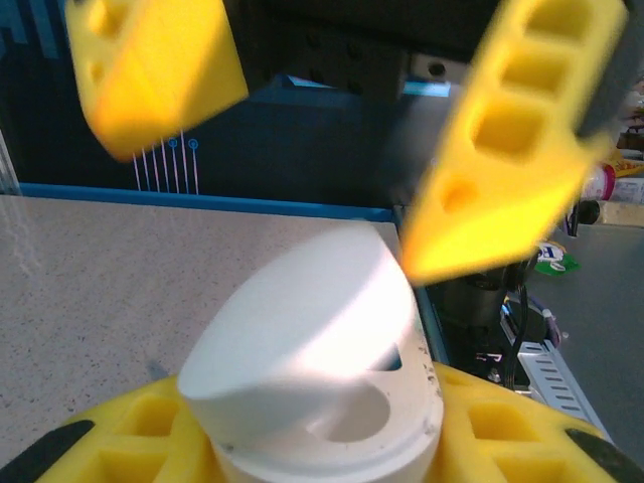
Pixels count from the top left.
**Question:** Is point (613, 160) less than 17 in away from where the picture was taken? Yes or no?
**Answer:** No.

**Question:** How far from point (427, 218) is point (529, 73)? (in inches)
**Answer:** 1.3 in.

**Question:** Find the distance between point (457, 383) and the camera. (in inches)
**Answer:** 2.9 in.

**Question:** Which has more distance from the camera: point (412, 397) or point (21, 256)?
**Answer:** Point (21, 256).

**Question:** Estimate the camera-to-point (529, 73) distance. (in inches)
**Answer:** 2.8 in.

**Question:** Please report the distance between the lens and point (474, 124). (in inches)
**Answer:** 2.7 in.

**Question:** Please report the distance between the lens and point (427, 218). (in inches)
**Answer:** 2.7 in.

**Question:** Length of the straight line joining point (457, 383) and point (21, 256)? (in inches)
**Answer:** 24.0 in.

